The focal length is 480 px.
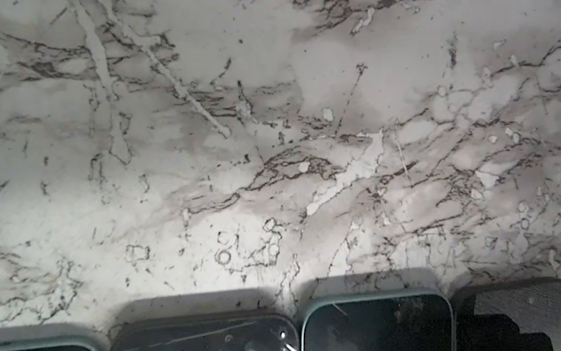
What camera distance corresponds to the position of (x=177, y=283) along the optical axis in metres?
0.192

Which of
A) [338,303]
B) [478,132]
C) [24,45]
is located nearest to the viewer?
[24,45]

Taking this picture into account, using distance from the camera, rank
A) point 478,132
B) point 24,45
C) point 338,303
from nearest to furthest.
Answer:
point 24,45 < point 338,303 < point 478,132

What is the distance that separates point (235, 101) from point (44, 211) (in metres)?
0.080

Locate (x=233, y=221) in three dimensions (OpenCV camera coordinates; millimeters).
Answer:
(-18, 17, 198)

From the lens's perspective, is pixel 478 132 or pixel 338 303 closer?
pixel 338 303

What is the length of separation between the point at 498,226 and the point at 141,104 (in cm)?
17.5

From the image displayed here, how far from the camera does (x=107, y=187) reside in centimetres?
18.3

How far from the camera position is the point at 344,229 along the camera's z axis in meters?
0.212

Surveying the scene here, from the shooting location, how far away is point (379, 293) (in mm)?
209

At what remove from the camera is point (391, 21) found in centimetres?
21.5

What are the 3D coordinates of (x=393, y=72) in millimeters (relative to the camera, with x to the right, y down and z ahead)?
(52, -44, 216)

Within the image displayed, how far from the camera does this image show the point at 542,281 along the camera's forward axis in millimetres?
231

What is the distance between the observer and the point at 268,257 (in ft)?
0.666

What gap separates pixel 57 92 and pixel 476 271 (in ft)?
0.651

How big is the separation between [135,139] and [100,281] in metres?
0.051

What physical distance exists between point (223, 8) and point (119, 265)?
0.102 meters

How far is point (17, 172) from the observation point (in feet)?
0.573

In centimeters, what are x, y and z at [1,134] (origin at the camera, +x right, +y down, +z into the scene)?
(-9.8, -1.4, 17.3)

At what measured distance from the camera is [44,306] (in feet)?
0.587

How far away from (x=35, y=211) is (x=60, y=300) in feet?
0.103

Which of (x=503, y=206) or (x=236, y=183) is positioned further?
(x=503, y=206)

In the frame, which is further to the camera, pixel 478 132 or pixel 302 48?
pixel 478 132
